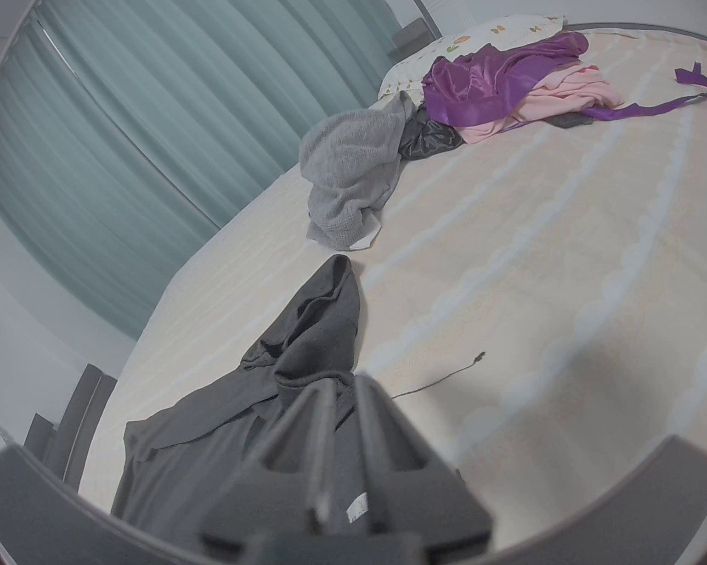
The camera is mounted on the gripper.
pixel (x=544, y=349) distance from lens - 113 millimeters
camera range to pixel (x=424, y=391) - 140 millimeters
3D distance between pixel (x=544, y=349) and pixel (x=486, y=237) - 102 millimeters
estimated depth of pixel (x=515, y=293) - 141 millimeters
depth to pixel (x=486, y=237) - 181 millimeters
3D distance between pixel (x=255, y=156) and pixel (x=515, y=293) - 1452 millimeters
